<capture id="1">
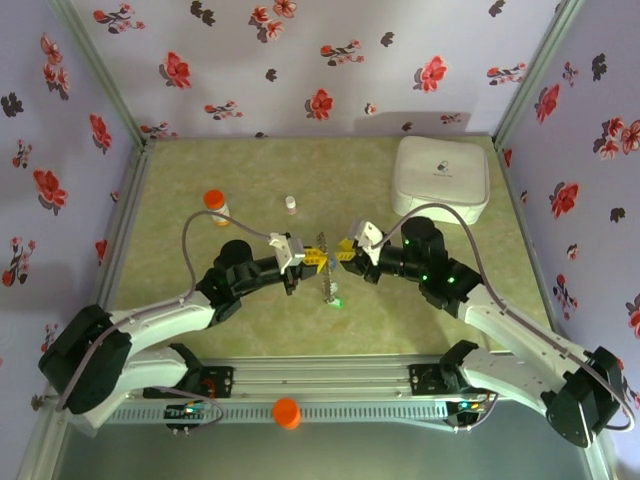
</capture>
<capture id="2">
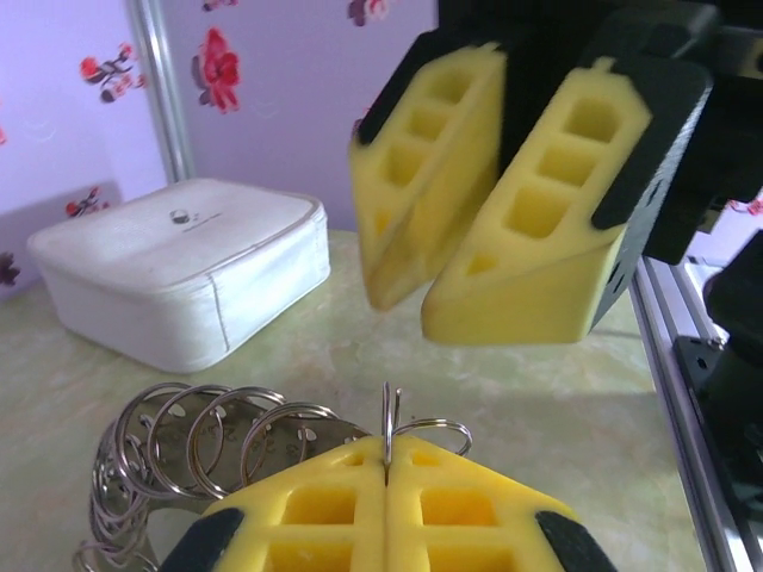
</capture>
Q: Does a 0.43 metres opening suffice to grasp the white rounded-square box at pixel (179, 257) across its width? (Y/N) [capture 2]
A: Y
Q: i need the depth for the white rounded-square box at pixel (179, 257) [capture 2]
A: approximately 0.435 metres
